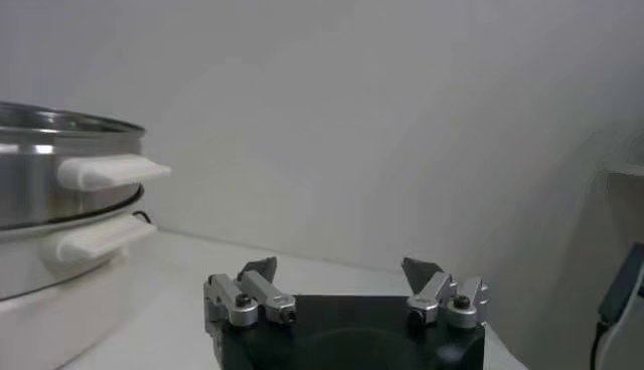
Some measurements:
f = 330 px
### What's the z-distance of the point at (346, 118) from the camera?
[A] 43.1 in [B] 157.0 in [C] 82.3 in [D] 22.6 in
D

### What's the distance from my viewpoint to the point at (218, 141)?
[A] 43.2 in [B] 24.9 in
B

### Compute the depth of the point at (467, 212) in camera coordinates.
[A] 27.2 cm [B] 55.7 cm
B

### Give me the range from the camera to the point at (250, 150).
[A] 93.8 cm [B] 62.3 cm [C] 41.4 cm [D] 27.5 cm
B

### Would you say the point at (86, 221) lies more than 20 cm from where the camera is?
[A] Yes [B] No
A

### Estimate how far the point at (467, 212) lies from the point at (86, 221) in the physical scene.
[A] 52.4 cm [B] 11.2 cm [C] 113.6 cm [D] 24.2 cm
A

